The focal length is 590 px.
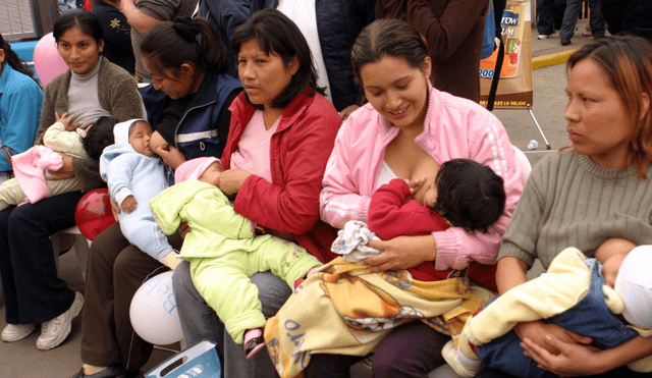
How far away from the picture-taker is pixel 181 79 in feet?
9.23

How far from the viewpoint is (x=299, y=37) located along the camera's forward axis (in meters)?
2.47

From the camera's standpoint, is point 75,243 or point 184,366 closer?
point 184,366

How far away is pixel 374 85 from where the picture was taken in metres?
2.02

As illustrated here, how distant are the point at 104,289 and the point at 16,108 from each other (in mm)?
1547

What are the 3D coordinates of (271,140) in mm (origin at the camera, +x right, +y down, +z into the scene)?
(-226, -203, 2451)

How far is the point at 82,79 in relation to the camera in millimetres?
3531

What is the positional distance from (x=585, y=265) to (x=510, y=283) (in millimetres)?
295

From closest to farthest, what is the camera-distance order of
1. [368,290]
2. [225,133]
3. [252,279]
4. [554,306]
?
[554,306]
[368,290]
[252,279]
[225,133]

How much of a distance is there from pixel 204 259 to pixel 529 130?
518 centimetres

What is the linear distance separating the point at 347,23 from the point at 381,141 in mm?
996

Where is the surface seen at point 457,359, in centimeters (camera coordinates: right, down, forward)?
(39, 50, 174)

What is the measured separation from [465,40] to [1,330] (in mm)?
3164

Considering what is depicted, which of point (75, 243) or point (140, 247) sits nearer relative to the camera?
point (140, 247)

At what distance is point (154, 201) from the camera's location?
251 cm

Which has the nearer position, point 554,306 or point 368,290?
point 554,306

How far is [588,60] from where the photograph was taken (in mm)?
1580

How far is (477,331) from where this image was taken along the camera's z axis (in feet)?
5.20

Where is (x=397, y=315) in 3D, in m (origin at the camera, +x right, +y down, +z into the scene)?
(0.22, 0.39, 1.84)

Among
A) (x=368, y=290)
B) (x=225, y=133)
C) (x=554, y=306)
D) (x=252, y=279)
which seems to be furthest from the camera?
(x=225, y=133)

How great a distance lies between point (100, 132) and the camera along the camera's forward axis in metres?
3.20

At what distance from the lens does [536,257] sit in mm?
1820

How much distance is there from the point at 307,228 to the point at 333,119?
467 mm
